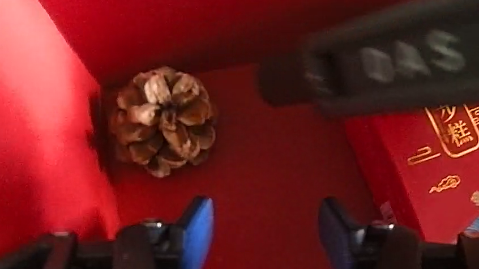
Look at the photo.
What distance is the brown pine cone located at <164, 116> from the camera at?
18.2 cm
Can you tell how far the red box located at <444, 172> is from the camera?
17.4 cm
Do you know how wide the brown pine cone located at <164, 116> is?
4.8 cm
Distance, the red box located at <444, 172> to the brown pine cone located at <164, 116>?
12.7 cm
